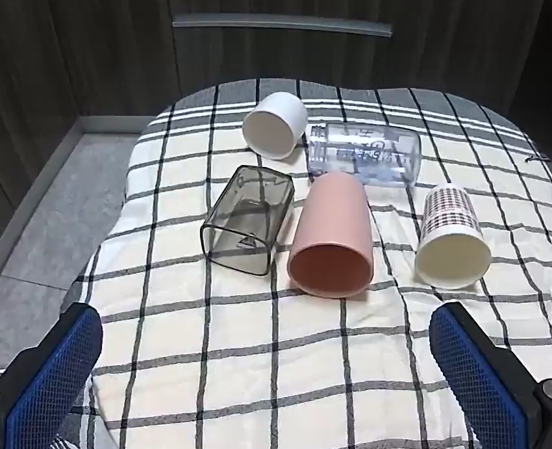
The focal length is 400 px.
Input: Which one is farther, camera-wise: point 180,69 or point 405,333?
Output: Point 180,69
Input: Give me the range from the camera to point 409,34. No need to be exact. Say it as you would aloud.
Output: Ninety-three centimetres
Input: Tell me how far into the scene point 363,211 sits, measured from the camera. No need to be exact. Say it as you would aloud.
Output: Thirty-five centimetres
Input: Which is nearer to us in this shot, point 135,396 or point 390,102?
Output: Point 135,396
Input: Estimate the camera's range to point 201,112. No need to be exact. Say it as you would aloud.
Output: Fifty-five centimetres
